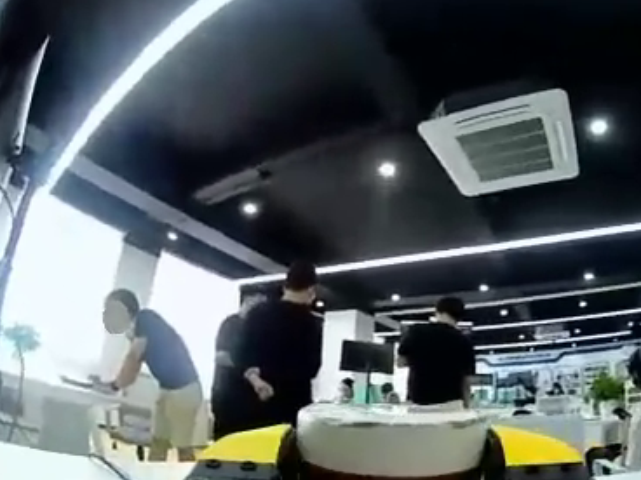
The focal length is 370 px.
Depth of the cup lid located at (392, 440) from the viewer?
roughly 8.4 cm
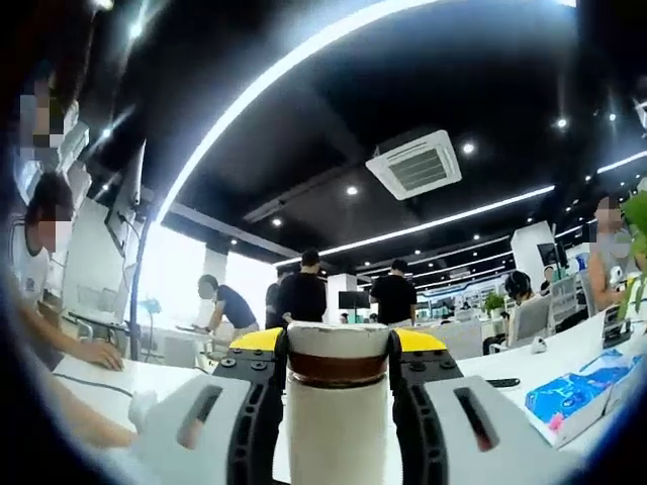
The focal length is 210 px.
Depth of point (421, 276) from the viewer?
roughly 551.6 cm
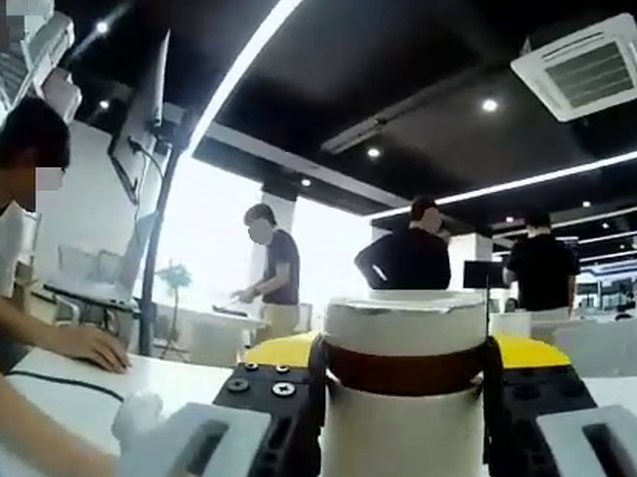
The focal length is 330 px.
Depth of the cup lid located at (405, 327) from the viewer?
roughly 9.6 cm
